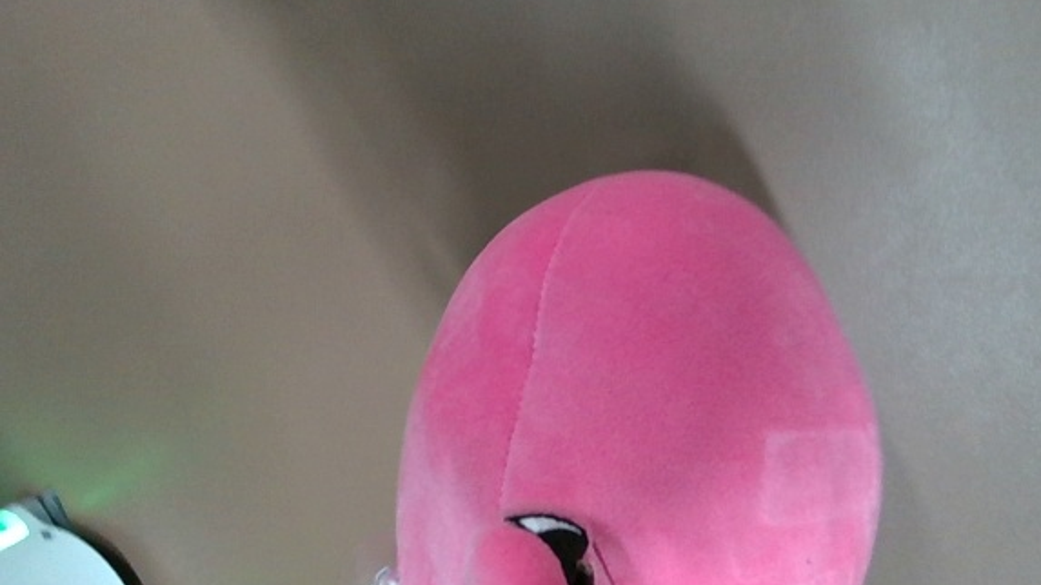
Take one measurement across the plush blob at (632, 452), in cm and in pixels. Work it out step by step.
Actual size ≈ 14.3 cm
Opposite edges: (399, 540), (858, 368)
Size in pixels = √((858 - 399)² + (540 - 368)²) = 490 px
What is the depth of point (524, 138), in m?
0.346
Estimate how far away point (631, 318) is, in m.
0.184
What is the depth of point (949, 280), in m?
0.304
